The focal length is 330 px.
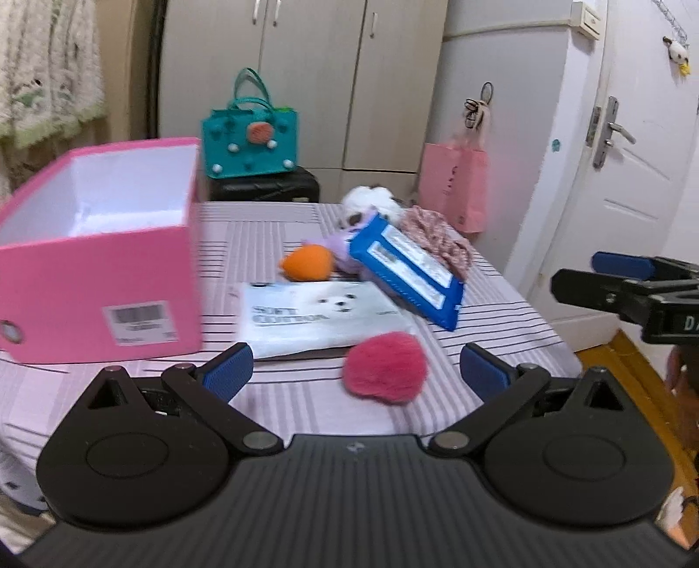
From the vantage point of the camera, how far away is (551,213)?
81.5cm

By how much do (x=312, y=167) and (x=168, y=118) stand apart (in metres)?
0.585

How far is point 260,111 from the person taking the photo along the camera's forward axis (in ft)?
2.922

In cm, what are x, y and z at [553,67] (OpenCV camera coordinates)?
(53.4, -53.9, 62.4)

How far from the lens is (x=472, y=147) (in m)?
0.974

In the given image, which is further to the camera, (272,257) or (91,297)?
(272,257)

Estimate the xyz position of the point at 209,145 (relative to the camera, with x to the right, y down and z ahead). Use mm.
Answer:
(-432, -376, 867)

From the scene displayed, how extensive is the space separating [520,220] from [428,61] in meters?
0.779

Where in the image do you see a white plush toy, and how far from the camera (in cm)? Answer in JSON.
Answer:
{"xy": [371, 203], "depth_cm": 40.2}

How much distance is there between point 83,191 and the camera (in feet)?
1.120

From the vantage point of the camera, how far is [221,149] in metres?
0.891

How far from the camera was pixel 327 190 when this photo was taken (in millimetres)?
1293

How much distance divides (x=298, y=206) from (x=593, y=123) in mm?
838

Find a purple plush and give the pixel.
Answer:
(339, 247)

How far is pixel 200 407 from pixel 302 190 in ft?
3.296

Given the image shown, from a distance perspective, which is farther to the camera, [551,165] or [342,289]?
[551,165]

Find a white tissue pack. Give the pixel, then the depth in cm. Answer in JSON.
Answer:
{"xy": [323, 317], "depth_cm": 25.3}

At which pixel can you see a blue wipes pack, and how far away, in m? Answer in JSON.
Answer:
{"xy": [409, 273], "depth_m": 0.317}

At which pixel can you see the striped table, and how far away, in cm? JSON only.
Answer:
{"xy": [306, 402], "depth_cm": 21.3}

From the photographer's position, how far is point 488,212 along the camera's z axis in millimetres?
965

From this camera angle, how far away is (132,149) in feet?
1.143

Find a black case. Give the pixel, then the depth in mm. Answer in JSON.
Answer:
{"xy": [267, 186], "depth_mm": 969}

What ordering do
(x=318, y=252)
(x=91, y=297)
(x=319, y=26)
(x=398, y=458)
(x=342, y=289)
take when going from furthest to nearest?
(x=319, y=26) → (x=318, y=252) → (x=342, y=289) → (x=91, y=297) → (x=398, y=458)
